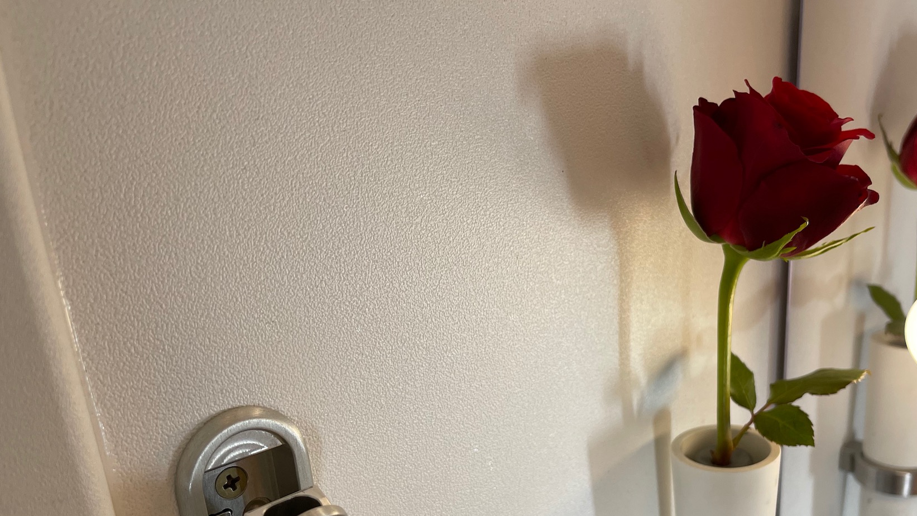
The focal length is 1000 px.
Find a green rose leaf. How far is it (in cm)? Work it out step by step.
Location: (814, 384)
Edges: (755, 416), (866, 371)
Apparent span = √((866 − 755)² + (416 − 371)²) = 120 px
Real span ≈ 4.3 cm
Depth = focal length × real span / apparent span = 1000 × 4.3 / 120 = 35.8 cm
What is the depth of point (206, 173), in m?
0.251
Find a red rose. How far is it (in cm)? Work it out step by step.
Location: (772, 167)
Edges: (694, 154), (877, 194)
Apparent span = √((877 − 694)² + (194 − 154)²) = 187 px
Real span ≈ 5.9 cm
Depth = focal length × real span / apparent span = 1000 × 5.9 / 187 = 31.6 cm
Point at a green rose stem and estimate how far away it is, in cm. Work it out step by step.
Location: (725, 353)
Edges: (721, 464), (728, 245)
Apparent span = √((728 − 721)² + (464 − 245)²) = 219 px
Real span ≈ 7.8 cm
Depth = focal length × real span / apparent span = 1000 × 7.8 / 219 = 35.6 cm
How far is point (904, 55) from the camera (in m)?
0.416
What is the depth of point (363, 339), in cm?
28.9
